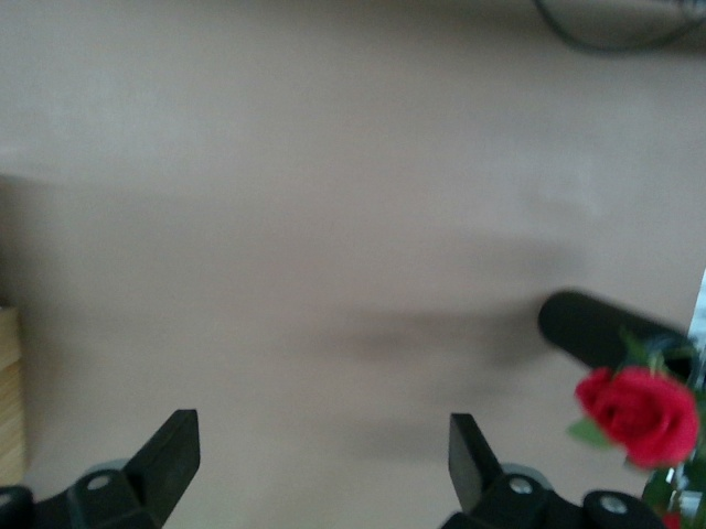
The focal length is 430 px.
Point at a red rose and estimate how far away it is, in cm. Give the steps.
Position in the image: (643, 410)
Edges: (613, 440), (673, 380)
Apparent size = √((673 - 613)² + (440 - 380)²) = 85 px
Physical size ≈ 6.2 cm
Distance from the camera = focal length · physical size / apparent size = 430 · 6.2 / 85 = 31.4 cm
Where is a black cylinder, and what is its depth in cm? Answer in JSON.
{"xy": [581, 324], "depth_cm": 54.8}
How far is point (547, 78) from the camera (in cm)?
59.1
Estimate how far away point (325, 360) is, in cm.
63.4
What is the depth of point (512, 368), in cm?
65.9
